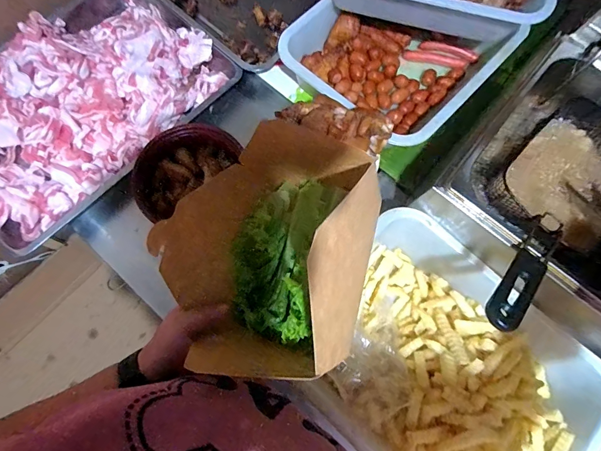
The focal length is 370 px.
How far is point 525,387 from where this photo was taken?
527mm

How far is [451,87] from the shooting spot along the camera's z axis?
0.696 m

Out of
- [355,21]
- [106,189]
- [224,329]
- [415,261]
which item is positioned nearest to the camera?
[224,329]

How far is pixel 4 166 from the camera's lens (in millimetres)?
568

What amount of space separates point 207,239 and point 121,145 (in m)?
0.338

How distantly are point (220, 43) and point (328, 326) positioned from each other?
56.8 cm

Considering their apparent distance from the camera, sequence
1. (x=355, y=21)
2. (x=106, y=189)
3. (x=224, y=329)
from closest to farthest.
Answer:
1. (x=224, y=329)
2. (x=106, y=189)
3. (x=355, y=21)

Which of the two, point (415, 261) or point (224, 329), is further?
point (415, 261)

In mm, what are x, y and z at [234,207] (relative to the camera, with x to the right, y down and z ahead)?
(-68, -19, 368)

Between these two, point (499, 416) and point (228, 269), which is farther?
point (499, 416)

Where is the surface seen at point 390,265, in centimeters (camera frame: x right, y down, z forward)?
(14.1, 6.3, 60.4)

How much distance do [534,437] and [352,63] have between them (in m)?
0.630

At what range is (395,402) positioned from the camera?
0.504 meters

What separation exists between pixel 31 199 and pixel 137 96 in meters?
0.236

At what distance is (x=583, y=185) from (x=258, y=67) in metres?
0.554

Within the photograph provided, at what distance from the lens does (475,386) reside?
0.495 m

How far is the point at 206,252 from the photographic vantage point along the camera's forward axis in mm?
359

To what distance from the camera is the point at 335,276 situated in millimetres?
273

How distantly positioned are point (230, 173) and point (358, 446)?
15.13 inches

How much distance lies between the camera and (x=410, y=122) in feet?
2.204

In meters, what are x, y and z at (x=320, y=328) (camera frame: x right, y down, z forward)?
(0.013, 0.072, 0.266)

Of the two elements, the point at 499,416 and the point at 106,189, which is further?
the point at 106,189

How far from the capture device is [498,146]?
2.001ft
